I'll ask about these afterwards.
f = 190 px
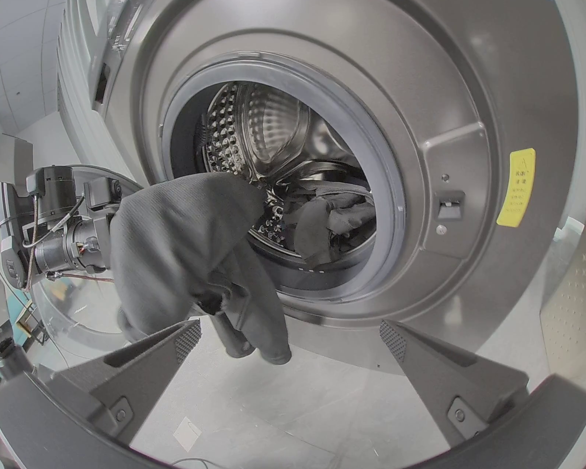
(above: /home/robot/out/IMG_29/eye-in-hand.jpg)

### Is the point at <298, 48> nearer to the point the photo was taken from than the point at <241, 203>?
Yes.

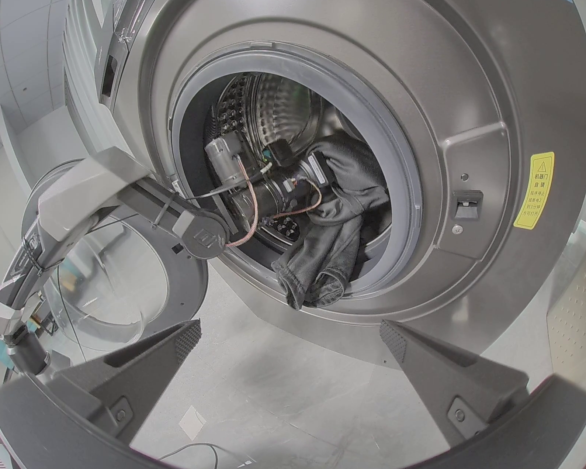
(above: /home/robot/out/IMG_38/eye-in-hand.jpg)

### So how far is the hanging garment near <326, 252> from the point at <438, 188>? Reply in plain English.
Somewhere around 6.9 inches.

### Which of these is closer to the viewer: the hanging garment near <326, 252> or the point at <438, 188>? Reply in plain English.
The point at <438, 188> is nearer.

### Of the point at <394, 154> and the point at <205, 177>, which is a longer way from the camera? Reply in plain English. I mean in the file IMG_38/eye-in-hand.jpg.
The point at <205, 177> is further.

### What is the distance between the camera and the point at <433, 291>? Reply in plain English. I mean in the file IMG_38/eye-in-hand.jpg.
Somewhere near 6.8 inches.

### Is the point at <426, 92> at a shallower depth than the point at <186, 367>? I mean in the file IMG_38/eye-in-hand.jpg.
Yes.

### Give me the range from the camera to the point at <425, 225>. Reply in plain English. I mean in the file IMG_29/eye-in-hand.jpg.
Depth: 5.3 inches.

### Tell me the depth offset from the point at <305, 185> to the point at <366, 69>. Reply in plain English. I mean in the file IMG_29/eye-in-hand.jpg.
About -12.3 inches.

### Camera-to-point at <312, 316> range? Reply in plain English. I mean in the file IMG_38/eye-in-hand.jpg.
Depth: 14.4 inches.

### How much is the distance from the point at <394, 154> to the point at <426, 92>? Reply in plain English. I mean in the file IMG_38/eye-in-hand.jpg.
Best guess: 1.7 inches.

